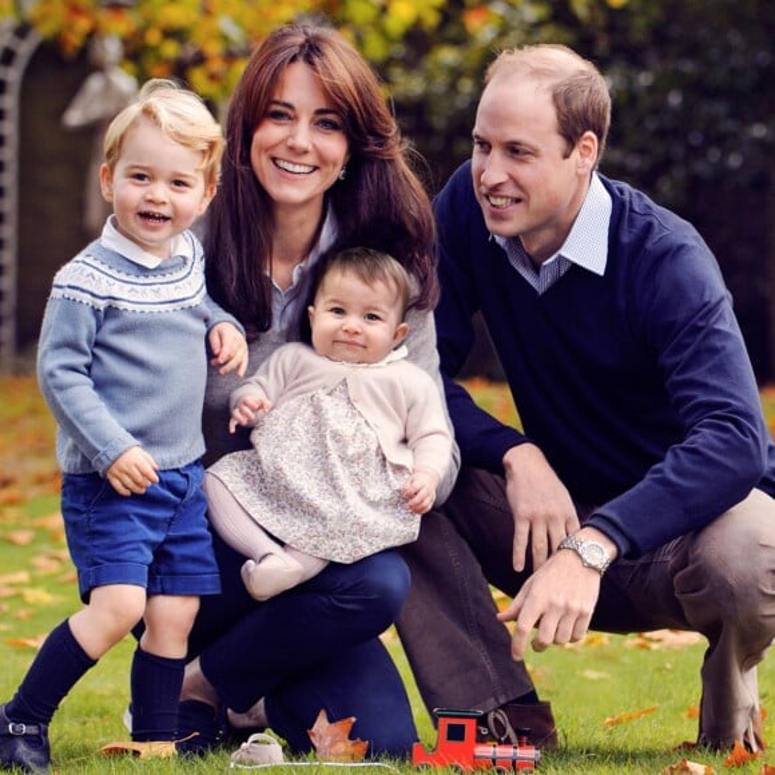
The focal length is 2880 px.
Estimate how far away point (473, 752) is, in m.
6.204
